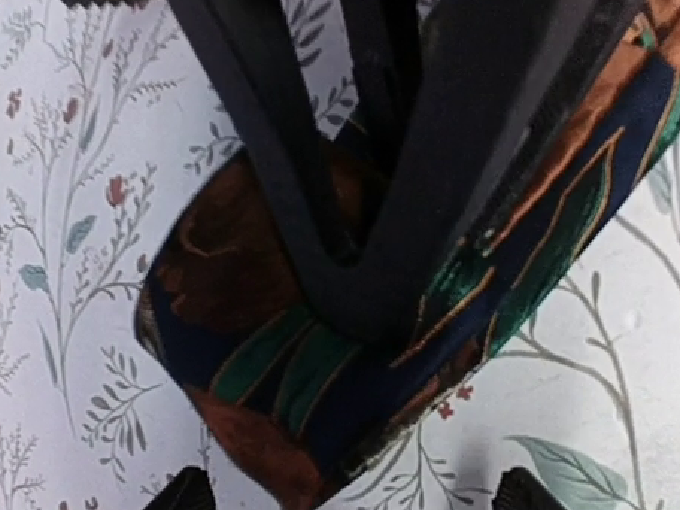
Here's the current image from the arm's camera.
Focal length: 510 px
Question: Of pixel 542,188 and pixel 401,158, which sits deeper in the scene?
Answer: pixel 542,188

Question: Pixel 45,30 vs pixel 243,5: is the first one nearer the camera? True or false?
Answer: false

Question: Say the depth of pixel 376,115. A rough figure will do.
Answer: approx. 0.10 metres

